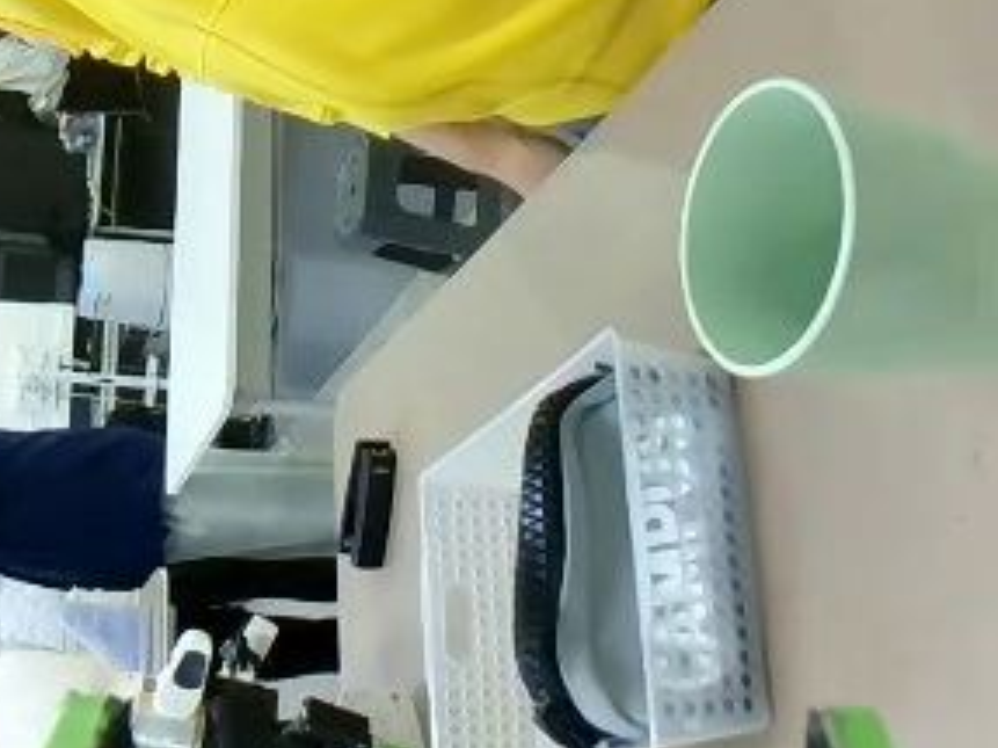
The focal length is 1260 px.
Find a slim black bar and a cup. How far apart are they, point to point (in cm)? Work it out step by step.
Slim black bar: pixel (366, 502), depth: about 115.1 cm
Cup: pixel (912, 269), depth: about 32.9 cm
Offset across the image: about 23.5 cm
Depth offset = 115.1 - 32.9 = 82.2 cm
Distance = sqrt(offset across the image^2 + depth offset^2) = sqrt(23.5^2 + 82.2^2) = 85.5 cm
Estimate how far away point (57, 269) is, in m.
5.824
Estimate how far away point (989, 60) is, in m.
0.467
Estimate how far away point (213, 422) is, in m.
2.105
